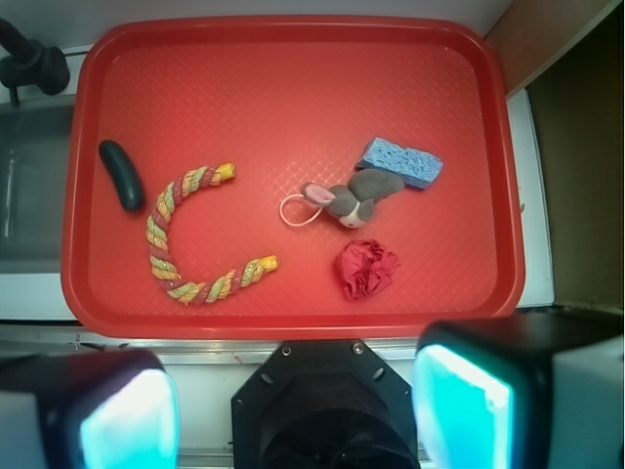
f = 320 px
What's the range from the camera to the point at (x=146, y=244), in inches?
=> 11.2
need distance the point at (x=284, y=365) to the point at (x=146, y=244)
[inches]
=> 6.3
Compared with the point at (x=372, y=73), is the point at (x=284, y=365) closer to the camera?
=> yes
